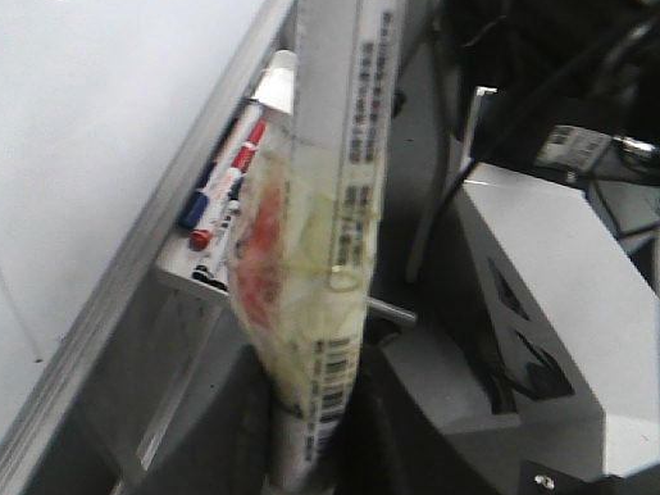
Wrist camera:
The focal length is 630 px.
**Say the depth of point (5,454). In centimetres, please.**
26.0 centimetres

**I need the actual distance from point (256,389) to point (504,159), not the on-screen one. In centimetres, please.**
43.3 centimetres

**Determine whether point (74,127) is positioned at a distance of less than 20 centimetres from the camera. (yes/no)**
no

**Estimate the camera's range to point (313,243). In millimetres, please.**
91 millimetres

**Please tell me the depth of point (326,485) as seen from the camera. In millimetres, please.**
110 millimetres

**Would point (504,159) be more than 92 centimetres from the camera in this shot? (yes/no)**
no

